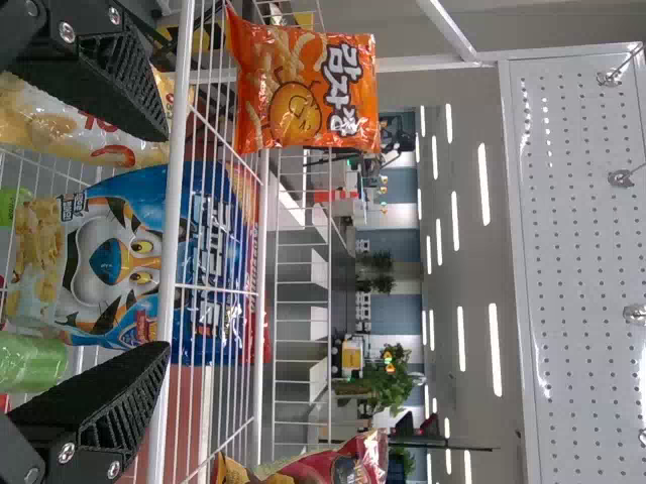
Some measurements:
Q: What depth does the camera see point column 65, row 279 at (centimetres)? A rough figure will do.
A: ~47 cm.
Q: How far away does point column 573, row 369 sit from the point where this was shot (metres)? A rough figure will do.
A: ~0.50 m.
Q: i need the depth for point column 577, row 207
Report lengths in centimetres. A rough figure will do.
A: ~53 cm.
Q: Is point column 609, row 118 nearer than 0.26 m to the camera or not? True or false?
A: False.
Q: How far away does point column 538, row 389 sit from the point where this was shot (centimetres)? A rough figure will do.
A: ~50 cm.
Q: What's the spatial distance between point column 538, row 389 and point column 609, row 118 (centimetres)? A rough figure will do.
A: ~38 cm.
